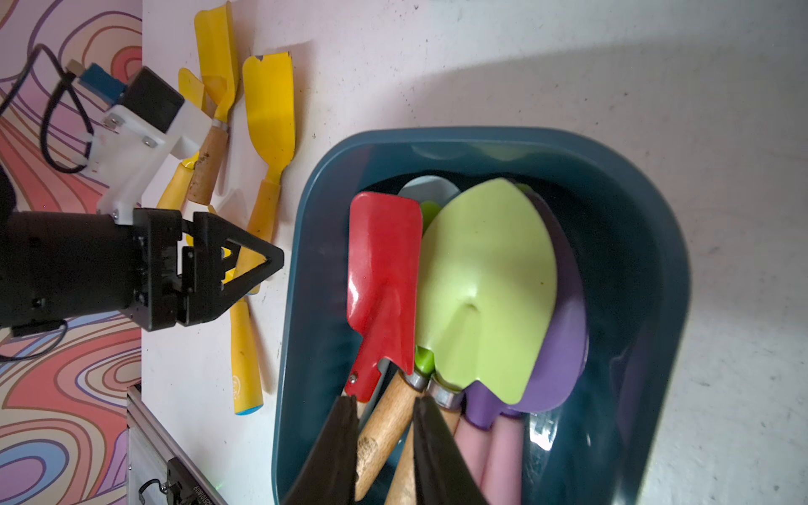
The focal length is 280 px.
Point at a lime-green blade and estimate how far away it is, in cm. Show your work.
Pixel: (486, 276)
Opposite edges: (479, 379), (496, 179)
Size in the image = √((496 - 479)² + (379 - 179)²) = 201 px
Actual size ≈ 9.1 cm
Depth = focal length · actual size / size in the image = 280 · 9.1 / 201 = 12.7 cm
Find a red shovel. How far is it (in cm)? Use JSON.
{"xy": [385, 216], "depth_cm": 15.9}
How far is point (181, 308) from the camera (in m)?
0.183
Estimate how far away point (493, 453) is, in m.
0.144
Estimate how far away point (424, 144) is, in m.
0.122
